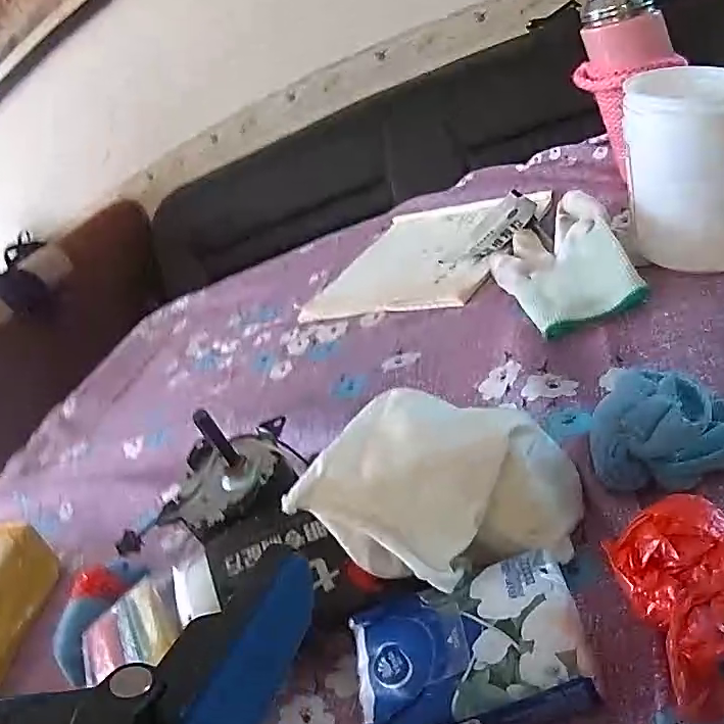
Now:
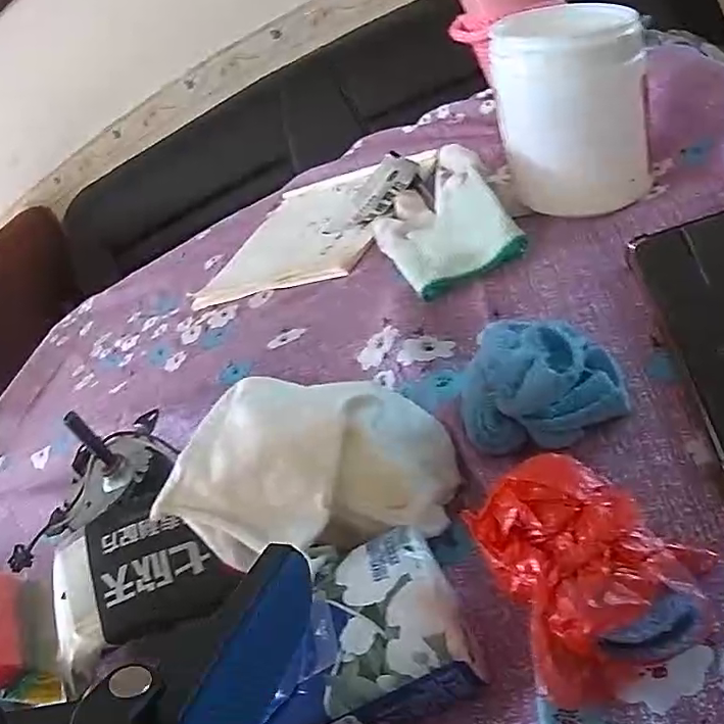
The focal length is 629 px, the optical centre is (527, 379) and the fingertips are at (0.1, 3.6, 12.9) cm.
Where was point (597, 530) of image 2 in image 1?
out of view
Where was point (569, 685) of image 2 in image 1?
[690, 703]
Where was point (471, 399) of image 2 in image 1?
[601, 438]
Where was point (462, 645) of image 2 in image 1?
[587, 663]
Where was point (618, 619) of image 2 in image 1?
out of view
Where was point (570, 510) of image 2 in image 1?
[705, 545]
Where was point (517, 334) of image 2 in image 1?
[654, 382]
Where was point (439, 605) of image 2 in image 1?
[570, 624]
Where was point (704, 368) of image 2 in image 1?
out of view
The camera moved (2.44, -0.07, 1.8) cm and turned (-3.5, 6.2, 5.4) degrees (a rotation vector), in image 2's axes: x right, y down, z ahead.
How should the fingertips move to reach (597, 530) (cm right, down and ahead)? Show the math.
Same point in image 1: out of view, so can't triangulate
Depth by eye ≈ 15.0 cm
Right of the camera = (x - centre x) * depth / focal length = (597 - 527) * 15.0 / 629 = 1.7 cm
Down from the camera = (y - centre y) * depth / focal length = (530 - 379) * 15.0 / 629 = 3.6 cm
From the fingertips = (right, down, depth) - fingertips = (1.7, 3.6, 15.0) - (0.1, 3.6, 12.9) = (1.6, 0.0, 2.1) cm
Between the fingers? no
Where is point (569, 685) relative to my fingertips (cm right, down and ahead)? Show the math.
Same point in image 1: (690, 703)
Lens distortion: too large to triangulate
Depth by eye ≈ 14.1 cm
Right of the camera ≈ 1.0 cm
Down from the camera ≈ 7.5 cm
From the fingertips = (right, down, depth) - fingertips = (1.0, 7.5, 14.1) - (0.1, 3.6, 12.9) = (0.9, 3.9, 1.2) cm
Between the fingers? no
